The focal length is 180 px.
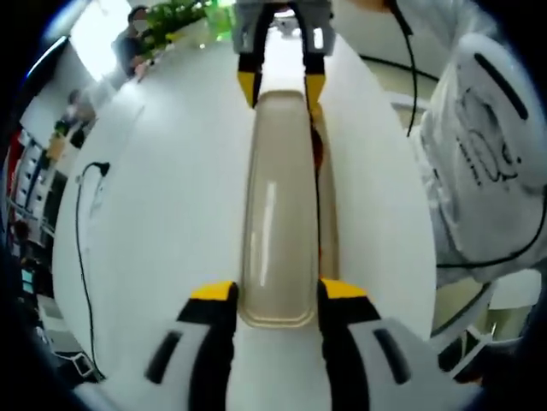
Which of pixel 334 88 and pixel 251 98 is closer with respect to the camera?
pixel 251 98

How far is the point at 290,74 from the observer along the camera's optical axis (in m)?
0.274

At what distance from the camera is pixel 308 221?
130 mm

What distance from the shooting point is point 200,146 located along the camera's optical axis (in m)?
0.232

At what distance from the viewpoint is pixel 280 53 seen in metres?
0.322

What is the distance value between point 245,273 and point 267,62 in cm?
41.4

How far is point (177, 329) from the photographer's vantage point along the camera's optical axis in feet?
0.181

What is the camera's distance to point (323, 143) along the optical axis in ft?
0.624

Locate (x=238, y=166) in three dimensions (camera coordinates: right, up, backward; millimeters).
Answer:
(-49, 46, -209)

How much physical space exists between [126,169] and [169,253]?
0.734 ft

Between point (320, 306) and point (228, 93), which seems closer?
point (320, 306)

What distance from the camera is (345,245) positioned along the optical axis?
0.526ft

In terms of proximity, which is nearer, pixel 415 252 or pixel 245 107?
pixel 415 252

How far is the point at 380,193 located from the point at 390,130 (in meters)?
0.107

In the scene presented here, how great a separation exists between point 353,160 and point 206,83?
35.0 cm

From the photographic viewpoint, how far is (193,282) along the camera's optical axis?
0.166 m

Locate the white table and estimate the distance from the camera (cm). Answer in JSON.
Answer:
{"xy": [171, 214], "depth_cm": 19.9}

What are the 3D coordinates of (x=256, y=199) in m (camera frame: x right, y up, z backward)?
(-0.017, 0.003, -0.136)
